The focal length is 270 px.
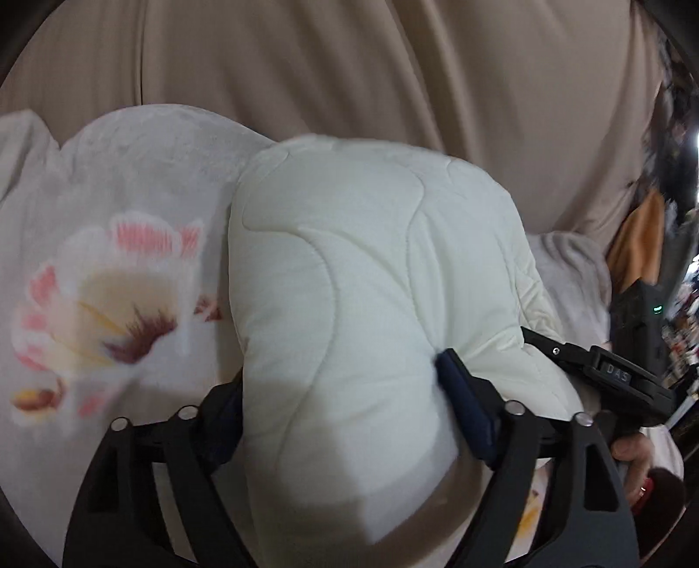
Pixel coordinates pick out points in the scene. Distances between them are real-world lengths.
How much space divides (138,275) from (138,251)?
0.024m

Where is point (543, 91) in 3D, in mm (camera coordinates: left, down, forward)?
(-357, -355, 301)

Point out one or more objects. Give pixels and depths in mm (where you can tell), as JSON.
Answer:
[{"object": "floral blanket", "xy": [109, 279]}, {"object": "bunched cream quilted garment", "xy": [375, 279], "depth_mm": 108}]

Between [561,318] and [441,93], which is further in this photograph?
[561,318]

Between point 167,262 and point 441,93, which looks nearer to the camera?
point 167,262

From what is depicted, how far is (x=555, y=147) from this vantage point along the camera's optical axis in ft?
1.316

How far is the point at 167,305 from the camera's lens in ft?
0.488

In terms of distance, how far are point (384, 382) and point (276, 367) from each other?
0.037 meters

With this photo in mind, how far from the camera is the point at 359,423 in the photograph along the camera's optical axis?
77mm

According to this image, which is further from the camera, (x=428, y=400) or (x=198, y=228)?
(x=198, y=228)

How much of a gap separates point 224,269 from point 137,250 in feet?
0.252

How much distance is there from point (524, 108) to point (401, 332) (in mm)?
503

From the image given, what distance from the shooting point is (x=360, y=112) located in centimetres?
33.1

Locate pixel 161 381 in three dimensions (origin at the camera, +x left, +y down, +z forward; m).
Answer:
(0.103, 0.053, 0.115)

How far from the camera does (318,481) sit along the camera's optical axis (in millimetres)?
69

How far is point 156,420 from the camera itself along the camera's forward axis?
9.7cm

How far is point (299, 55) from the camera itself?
0.254 m

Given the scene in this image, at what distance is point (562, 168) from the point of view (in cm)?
45.1
